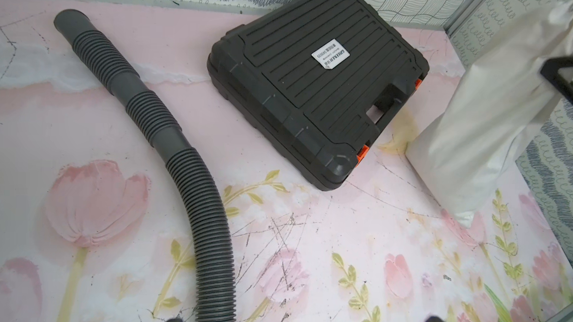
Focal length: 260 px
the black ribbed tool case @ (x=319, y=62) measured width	0.265 m.
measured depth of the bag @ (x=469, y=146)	0.396 m.
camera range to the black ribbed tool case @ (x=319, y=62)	0.432 m.
